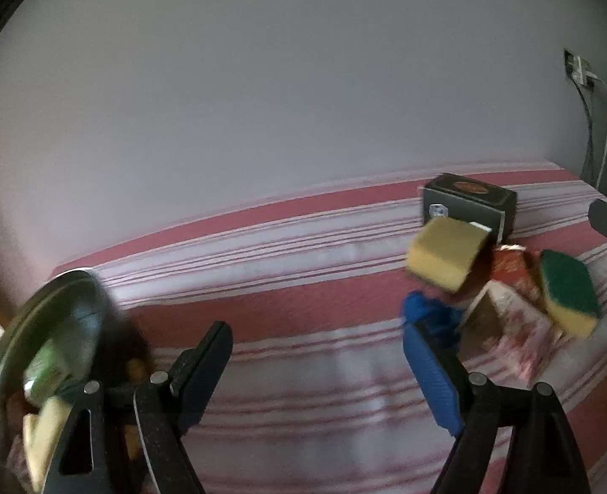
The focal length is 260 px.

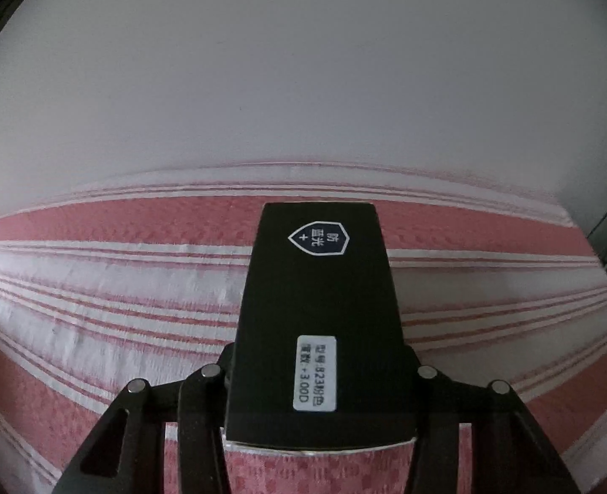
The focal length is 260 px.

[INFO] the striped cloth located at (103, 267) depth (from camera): 133 mm
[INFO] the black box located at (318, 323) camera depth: 84 mm
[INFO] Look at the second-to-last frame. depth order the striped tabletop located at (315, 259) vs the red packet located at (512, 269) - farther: the striped tabletop
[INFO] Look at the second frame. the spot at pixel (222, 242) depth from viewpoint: 150 mm
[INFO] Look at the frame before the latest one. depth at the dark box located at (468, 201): 188 mm
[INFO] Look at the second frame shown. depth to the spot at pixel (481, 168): 202 mm
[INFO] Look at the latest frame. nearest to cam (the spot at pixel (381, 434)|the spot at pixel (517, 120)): the spot at pixel (381, 434)
